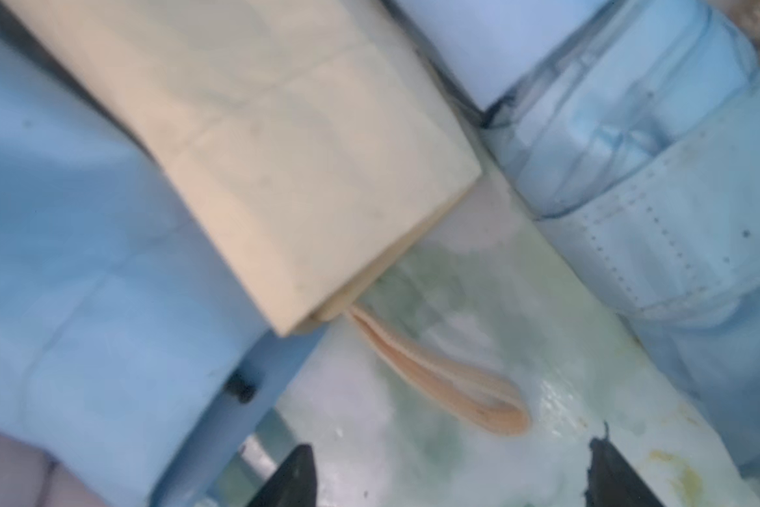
Operator: i need the depth for the light blue sleeve at (7, 262)
Reply in plain English.
Robot: Relative to the camera, the light blue sleeve at (7, 262) sits at a depth of 70 millimeters.
Operator: sideways + vertical offset from gripper axis to the light blue sleeve at (7, 262)
Reply in plain English.
Robot: To face the light blue sleeve at (7, 262) head-on, the hand should translate 70 millimeters left and 51 millimeters up.
